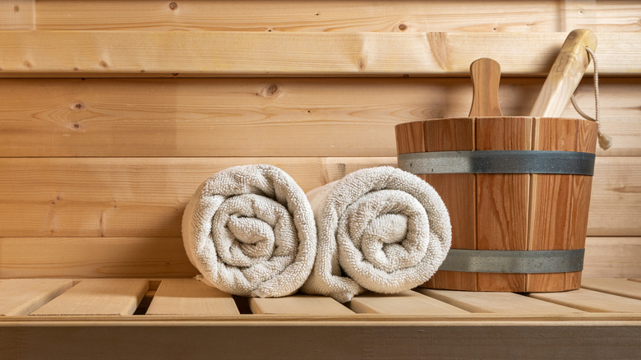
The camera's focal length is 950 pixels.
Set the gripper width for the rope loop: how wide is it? roughly 3 cm
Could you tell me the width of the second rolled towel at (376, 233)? Approximately 15 cm.
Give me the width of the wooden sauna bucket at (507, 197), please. Best guess: 27 cm.
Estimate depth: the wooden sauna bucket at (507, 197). I'd estimate 121 cm.
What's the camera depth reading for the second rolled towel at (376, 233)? Around 115 cm.
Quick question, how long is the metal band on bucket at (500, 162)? Roughly 25 cm.
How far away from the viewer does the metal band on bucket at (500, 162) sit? 120 cm.
